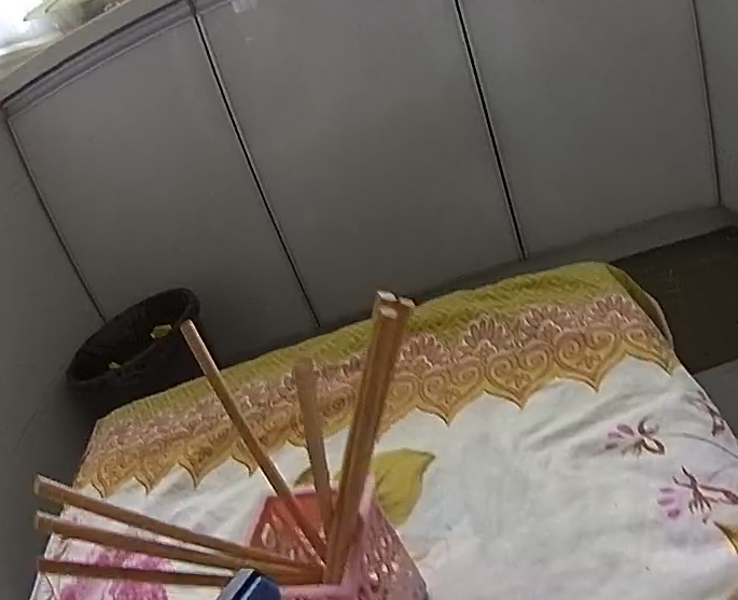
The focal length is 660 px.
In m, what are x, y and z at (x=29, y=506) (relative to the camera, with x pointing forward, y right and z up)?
(0.852, -0.515, -0.270)

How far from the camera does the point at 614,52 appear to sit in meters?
1.033

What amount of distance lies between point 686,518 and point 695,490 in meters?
0.024

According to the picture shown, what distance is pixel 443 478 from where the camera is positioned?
0.476m

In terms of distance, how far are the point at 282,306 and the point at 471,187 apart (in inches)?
15.99

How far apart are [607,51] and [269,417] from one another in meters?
0.833

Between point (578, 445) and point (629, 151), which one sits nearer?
point (578, 445)

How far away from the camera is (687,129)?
1.093 metres

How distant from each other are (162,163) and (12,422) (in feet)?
1.614

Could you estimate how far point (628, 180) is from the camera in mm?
1145

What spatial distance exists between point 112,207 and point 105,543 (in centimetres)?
96.6

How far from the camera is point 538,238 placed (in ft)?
3.932

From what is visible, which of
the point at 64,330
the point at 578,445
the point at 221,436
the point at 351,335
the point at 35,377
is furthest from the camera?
the point at 64,330

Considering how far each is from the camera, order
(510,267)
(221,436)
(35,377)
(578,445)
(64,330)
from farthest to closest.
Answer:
(510,267), (64,330), (35,377), (221,436), (578,445)

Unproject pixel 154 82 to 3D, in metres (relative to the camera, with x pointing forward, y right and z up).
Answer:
(1.051, -0.379, 0.368)

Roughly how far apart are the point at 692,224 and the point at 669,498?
960mm

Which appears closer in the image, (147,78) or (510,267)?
(147,78)

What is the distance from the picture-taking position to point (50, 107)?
1059 millimetres

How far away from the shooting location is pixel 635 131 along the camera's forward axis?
1099 mm

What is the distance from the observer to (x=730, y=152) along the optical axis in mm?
1048

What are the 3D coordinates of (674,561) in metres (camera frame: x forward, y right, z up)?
(0.336, 0.175, -0.153)

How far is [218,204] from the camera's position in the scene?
1152mm
